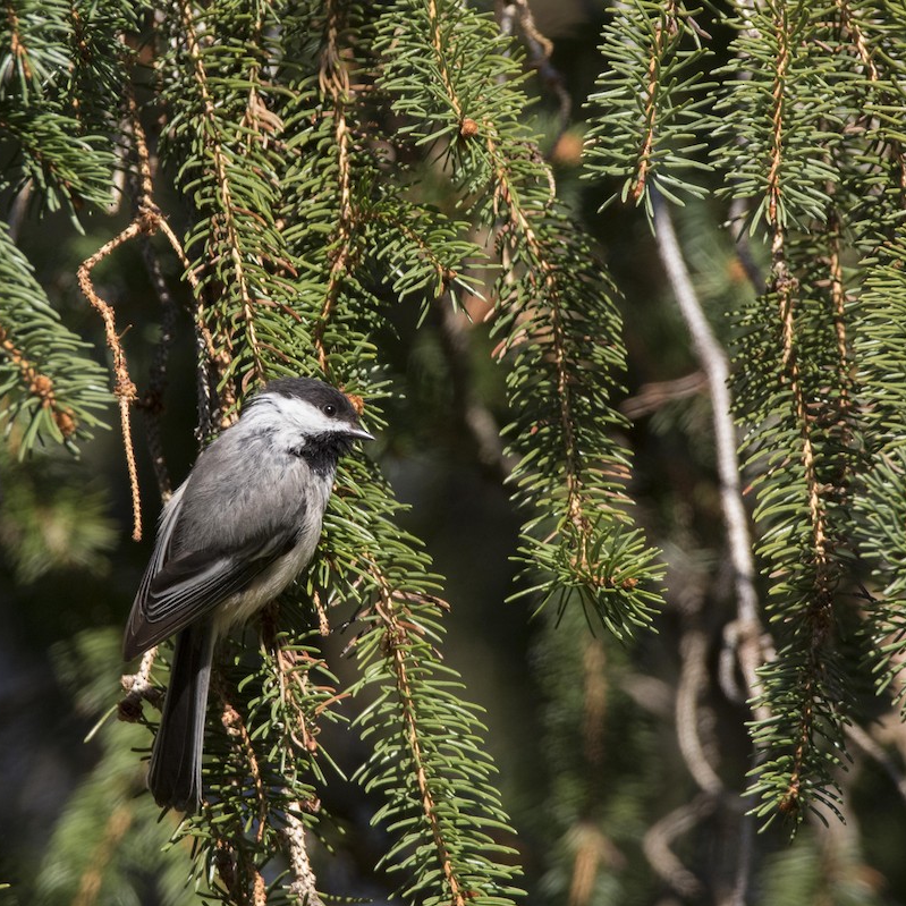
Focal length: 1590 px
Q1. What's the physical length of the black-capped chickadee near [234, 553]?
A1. 12.6 cm

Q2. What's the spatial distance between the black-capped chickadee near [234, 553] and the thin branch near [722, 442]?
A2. 14.5 cm

